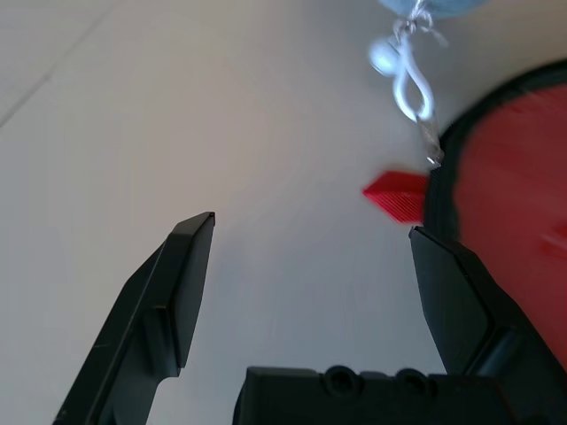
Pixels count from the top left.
What distance separates the spot at [541, 227] from the camera?
15.2 centimeters
I need to know which of the spot at [502, 364] and the spot at [451, 226] is farther from the camera.
the spot at [451, 226]
What's the z-distance of the spot at [423, 330] from the camera?
15.9 centimeters
Hey, which is nearer the camera, the spot at [555, 124] or the spot at [511, 370]?
the spot at [511, 370]
